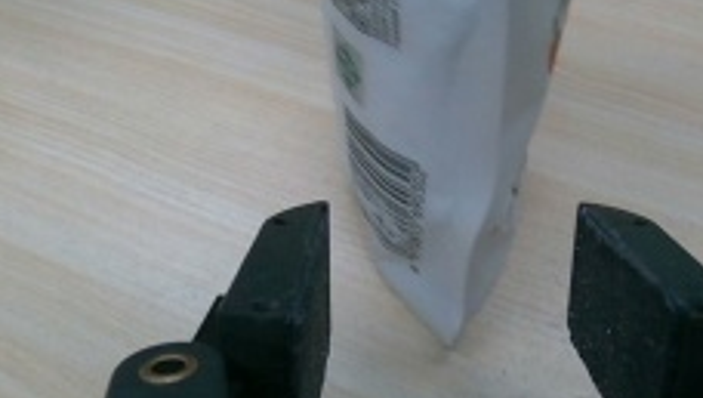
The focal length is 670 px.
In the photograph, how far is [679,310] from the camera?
0.233 ft

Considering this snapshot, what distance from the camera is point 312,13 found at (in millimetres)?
245

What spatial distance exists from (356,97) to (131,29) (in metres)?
0.141

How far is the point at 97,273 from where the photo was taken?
174 mm

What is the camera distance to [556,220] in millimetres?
179

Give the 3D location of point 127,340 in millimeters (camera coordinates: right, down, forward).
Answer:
(-53, 34, 161)

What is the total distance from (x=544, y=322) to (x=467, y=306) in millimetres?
26

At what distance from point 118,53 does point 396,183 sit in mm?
139

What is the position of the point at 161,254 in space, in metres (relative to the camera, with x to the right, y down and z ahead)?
(-0.049, 0.015, 0.177)

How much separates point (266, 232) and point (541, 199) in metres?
0.110

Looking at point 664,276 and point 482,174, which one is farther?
point 482,174

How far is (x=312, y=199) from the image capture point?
0.187 metres

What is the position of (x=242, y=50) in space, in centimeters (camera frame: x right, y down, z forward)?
(-3.7, -5.0, 23.2)

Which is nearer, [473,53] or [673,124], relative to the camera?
[473,53]

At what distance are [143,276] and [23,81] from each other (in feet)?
0.313

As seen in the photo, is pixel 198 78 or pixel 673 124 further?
pixel 198 78

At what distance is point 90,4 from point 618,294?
22.9cm

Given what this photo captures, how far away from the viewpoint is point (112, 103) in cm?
21.7

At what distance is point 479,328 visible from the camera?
0.158 m

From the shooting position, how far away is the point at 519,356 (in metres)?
0.153

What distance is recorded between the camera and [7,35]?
243 millimetres

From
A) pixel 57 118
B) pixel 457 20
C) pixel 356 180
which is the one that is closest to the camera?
pixel 457 20

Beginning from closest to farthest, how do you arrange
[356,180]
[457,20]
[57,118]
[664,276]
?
[664,276]
[457,20]
[356,180]
[57,118]
